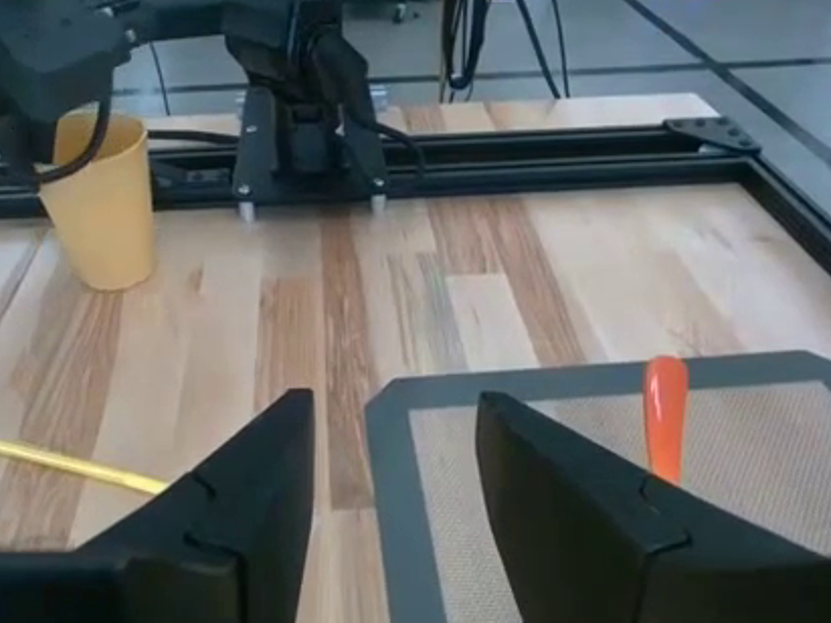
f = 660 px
With respect to the camera, is the thin yellow stick seen at 19,452 moved farther or closer when it's brought to the orange-tipped utensil seen at 664,417?
Answer: closer
Which way across the photo must the thin yellow stick seen at 19,452 be dragged so that it reaches the orange-tipped utensil seen at 664,417? Answer right or left.
Answer: right
The yellow cup seen at 102,195 to the right of the gripper? Reply YES or NO.
Answer: NO.
Does moving the orange-tipped utensil seen at 664,417 to where the yellow cup seen at 102,195 is mean moving it farther from the camera or closer to the camera?
Answer: farther
Should the yellow cup seen at 102,195 go down or up in the frame in order to reach the orange-tipped utensil seen at 664,417?
Answer: down
Which way does the yellow cup seen at 102,195 have to go in the picture to reach the thin yellow stick seen at 19,452? Up or down?
Answer: down
